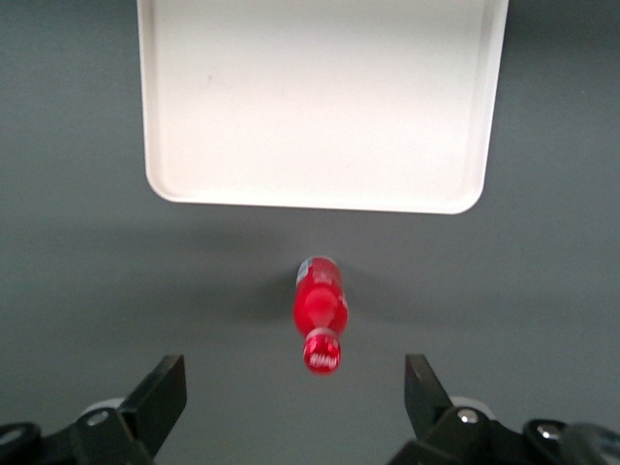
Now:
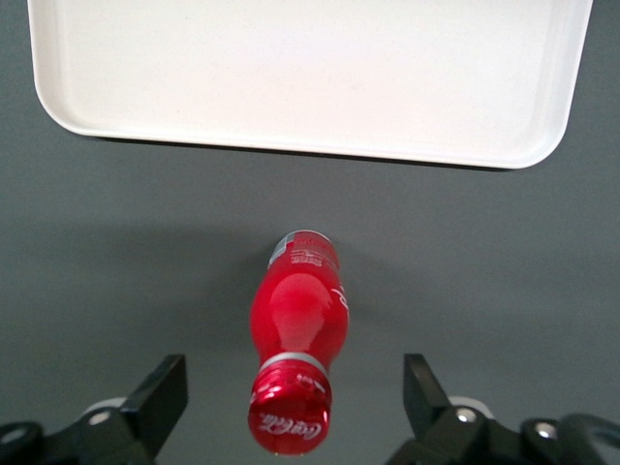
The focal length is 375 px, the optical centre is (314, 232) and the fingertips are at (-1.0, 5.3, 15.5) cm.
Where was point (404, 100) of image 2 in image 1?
[379, 172]
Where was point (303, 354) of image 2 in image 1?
[326, 328]
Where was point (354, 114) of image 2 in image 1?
[347, 183]
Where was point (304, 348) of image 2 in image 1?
[326, 325]
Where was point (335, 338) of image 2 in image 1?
[341, 322]
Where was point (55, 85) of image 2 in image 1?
[158, 171]
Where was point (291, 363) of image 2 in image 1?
[321, 333]
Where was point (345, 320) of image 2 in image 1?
[346, 313]
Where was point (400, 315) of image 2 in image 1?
[384, 309]
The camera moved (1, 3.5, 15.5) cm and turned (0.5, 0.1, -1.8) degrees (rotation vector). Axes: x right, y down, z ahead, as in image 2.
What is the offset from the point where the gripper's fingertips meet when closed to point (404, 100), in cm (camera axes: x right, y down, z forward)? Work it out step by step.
Match in image 1: (379, 172)
Lens distortion: small
With the camera's turn undone = (379, 172) rotated by (-0.5, -0.1, 1.8) degrees = (380, 177)
Parallax in y = 177 - 100 = 77 px
Pixels from centre = 177 - 232 = -55 px
Depth = (focal length * move down - pixels from centre * move ahead) / parallax = (375 * 3.5 - (-55) * 15.5) / 77 = (1312.5 - (-852.5)) / 77 = 2165 / 77 = 28.1 cm
Right of the camera = (x - centre x) * depth / focal length = (404 - 314) * 28.1 / 375 = 6.7 cm
Down from the camera = (y - centre y) * depth / focal length = (100 - 232) * 28.1 / 375 = -9.9 cm
From the fingertips = (right, down, depth) - fingertips = (6.7, -9.9, 28.1) - (-1.0, 5.3, 15.5) = (7.7, -15.2, 12.6) cm
Between the fingers? no
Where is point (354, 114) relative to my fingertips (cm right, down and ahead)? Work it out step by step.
Match in image 1: (347, 183)
Lens distortion: small
With the camera's turn undone = (347, 183) rotated by (-0.5, -0.1, 1.8) degrees = (348, 187)
Parallax in y = 187 - 114 = 73 px
Pixels from centre = 187 - 232 = -45 px
Depth = (focal length * move down - pixels from centre * move ahead) / parallax = (375 * 3.5 - (-45) * 15.5) / 73 = (1312.5 - (-697.5)) / 73 = 2010 / 73 = 27.5 cm
Right of the camera = (x - centre x) * depth / focal length = (354 - 314) * 27.5 / 375 = 2.9 cm
Down from the camera = (y - centre y) * depth / focal length = (114 - 232) * 27.5 / 375 = -8.7 cm
From the fingertips = (right, down, depth) - fingertips = (2.9, -8.7, 27.5) - (-1.0, 5.3, 15.5) = (3.9, -14.0, 12.0) cm
Between the fingers? no
